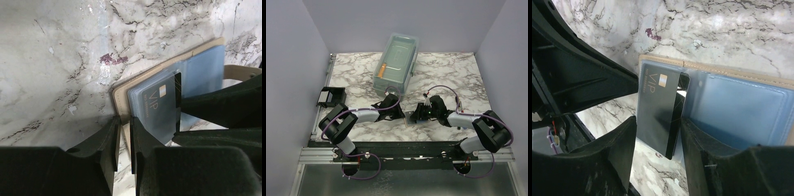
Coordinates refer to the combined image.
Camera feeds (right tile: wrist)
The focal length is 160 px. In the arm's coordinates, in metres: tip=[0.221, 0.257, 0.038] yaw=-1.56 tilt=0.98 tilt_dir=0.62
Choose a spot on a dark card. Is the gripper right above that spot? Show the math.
Dark card: at (658, 108)
Spot straight below the gripper: (665, 118)
Error right in the image ~ -0.008 m
Error up in the image ~ 0.008 m
Image right, in the arm's axes = (cos(yaw), sin(yaw)) = (cos(-1.56), sin(-1.56)) = (0.011, -1.000)
Image up, in the arm's axes = (-sin(yaw), cos(yaw)) = (1.000, 0.011)
Move = error right * image right + error up * image up = -0.008 * (0.011, -1.000) + 0.008 * (1.000, 0.011) = (0.008, 0.008) m
New position = tip + move = (0.221, 0.257) + (0.008, 0.008) = (0.229, 0.265) m
Length of the move = sqrt(0.008**2 + 0.008**2) = 0.011 m
Lined up (within 0.02 m)? 0.011 < 0.02, so yes
